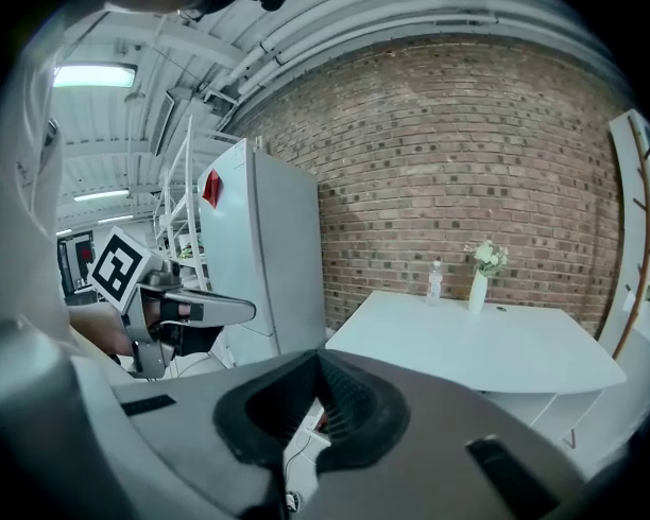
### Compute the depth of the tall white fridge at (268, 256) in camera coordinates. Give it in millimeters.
approx. 650 mm

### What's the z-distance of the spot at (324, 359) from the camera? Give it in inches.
approx. 3.5 in

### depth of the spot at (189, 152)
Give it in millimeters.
approx. 680 mm

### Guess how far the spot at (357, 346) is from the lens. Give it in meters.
approx. 0.484 m

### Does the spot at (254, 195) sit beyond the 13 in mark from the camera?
yep

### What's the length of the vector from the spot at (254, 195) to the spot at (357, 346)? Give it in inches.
approx. 26.1 in

